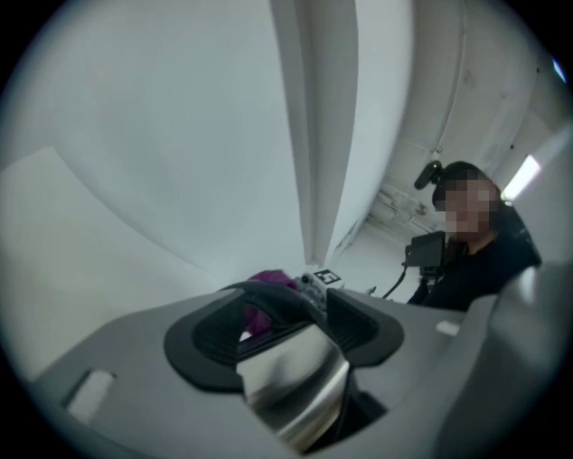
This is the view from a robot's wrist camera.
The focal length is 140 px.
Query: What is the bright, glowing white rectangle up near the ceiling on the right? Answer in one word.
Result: Light
Query: Work out how far pixel (387,229) is from pixel (247,209). In inches, please.
Result: 87.9
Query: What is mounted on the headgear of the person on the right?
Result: A small black device is mounted on the front of the person's headgear.
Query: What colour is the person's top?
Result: The person's top is black.
Query: When you look at this picture and think about how far things are from the camera, which would you say is nearer, the spot at (317,124) or pixel (347,105)?
Result: pixel (347,105)
Query: Camera-to-pixel (311,140) range, in inches?
Result: 16.8
